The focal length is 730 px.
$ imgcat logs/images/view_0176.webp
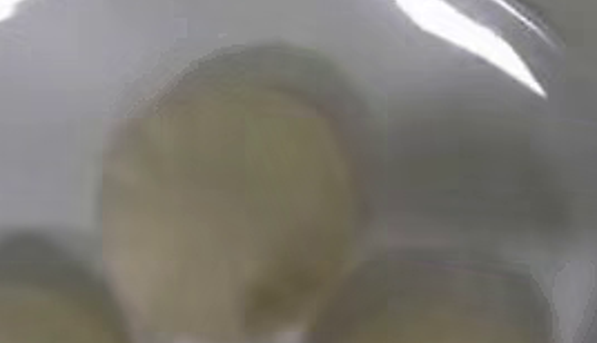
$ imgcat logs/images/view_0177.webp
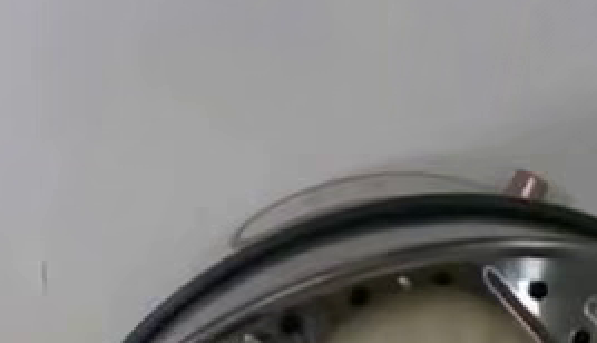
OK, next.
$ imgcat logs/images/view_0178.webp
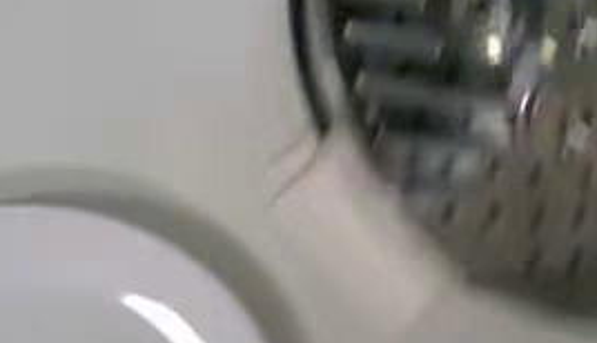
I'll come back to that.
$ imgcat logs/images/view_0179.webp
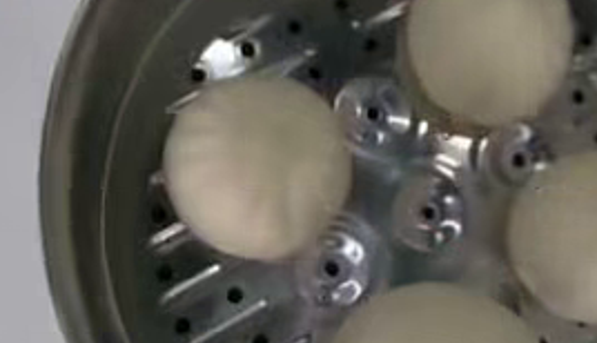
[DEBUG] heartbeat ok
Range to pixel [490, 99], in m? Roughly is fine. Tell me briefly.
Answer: The depth is 0.31 m.
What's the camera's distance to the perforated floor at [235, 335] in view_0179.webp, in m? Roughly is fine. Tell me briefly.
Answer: I'd estimate 0.31 m.
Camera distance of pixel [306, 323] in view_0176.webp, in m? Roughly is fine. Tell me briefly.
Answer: Roughly 0.24 m.
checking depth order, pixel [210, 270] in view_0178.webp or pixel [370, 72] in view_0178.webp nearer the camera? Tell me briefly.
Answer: Pixel [370, 72] in view_0178.webp, it seems.
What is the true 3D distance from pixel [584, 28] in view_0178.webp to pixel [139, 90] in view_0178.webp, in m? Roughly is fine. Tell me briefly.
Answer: Looks like 0.27 m.
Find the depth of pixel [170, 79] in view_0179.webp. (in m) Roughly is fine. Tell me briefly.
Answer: I'd estimate 0.33 m.
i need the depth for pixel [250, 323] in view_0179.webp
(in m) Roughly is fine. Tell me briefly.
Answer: Close to 0.31 m.
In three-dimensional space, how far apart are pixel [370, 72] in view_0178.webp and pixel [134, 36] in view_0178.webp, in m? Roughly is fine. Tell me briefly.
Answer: Around 0.19 m, point to point.
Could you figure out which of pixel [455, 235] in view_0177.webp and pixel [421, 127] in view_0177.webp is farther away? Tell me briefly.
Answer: My answer is pixel [421, 127] in view_0177.webp.
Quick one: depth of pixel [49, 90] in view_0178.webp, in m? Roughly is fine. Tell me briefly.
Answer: Maybe 0.48 m.
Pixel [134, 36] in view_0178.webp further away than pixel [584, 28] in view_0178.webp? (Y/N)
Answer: Y
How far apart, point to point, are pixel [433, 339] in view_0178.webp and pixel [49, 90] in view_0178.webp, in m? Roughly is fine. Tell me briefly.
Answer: Approximately 0.30 m.
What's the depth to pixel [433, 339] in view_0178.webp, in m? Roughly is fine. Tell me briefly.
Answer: That's 0.51 m.
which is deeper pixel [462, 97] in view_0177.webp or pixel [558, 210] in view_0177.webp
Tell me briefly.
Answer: Pixel [462, 97] in view_0177.webp sits farther back.
